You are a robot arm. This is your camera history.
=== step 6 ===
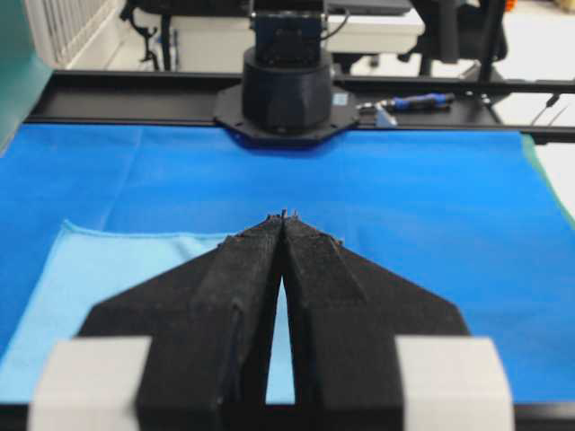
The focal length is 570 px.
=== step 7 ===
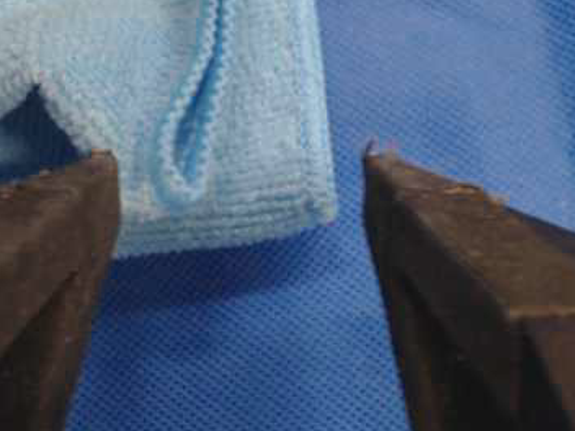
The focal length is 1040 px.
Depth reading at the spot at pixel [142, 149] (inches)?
7 in.
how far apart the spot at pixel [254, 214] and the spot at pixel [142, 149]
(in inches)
1 in.
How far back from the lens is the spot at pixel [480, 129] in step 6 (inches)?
32 in.
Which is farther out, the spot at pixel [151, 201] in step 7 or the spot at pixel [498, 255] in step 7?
The spot at pixel [151, 201] in step 7.
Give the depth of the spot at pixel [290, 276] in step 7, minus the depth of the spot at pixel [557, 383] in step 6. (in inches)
-10 in.
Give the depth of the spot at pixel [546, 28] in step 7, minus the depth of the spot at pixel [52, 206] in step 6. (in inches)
-18 in.
